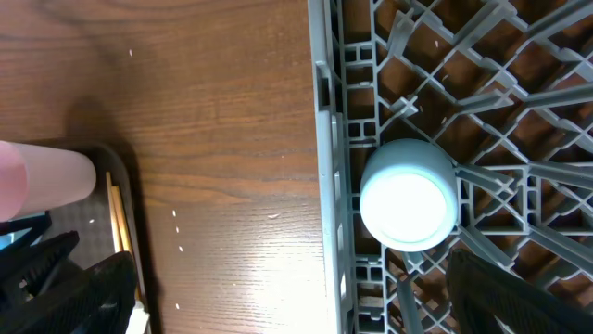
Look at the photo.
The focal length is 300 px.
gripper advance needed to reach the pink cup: 19 cm
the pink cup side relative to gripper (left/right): Left
